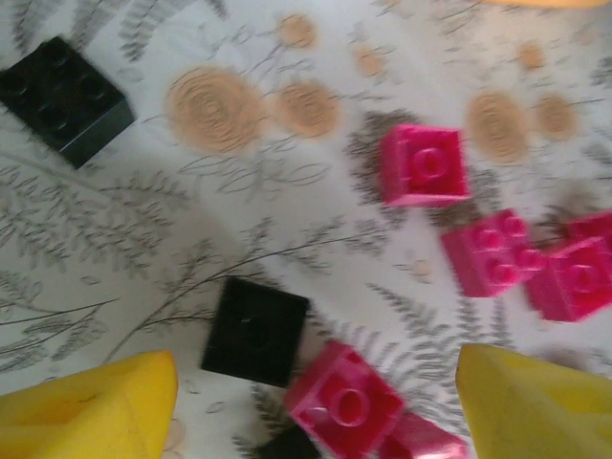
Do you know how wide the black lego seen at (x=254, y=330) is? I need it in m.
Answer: That'd be about 0.031 m.
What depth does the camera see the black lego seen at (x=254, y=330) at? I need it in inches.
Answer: The depth is 5.0 in.
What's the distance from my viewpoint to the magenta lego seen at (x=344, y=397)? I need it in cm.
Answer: That's 13.6 cm.
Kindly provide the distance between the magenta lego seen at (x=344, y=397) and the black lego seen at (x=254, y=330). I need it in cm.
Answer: The distance is about 4.2 cm.
